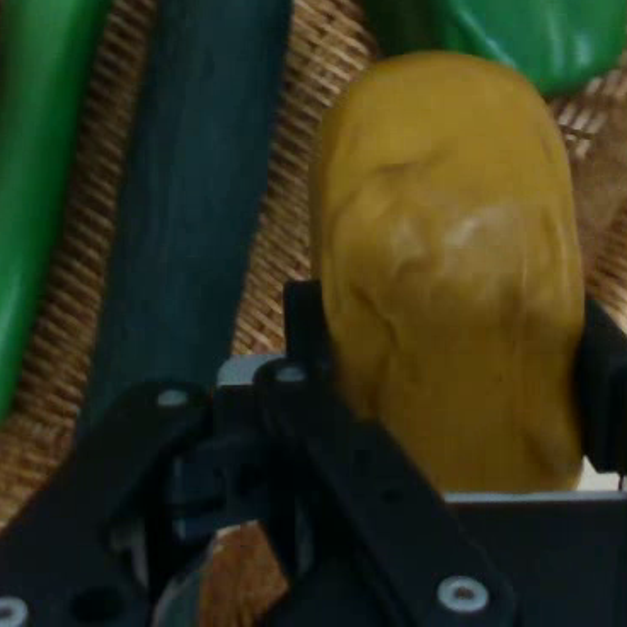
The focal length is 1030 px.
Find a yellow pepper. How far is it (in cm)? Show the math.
Pixel: (447, 259)
Edge pixels: (323, 284), (579, 264)
Span in the image = √((579 − 323)² + (284 − 264)²) = 257 px
Actual span ≈ 4.2 cm
Depth = focal length × actual span / span in the image = 1030 × 4.2 / 257 = 16.8 cm
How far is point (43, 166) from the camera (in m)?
0.276
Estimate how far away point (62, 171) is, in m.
0.281
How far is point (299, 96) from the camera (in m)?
0.310
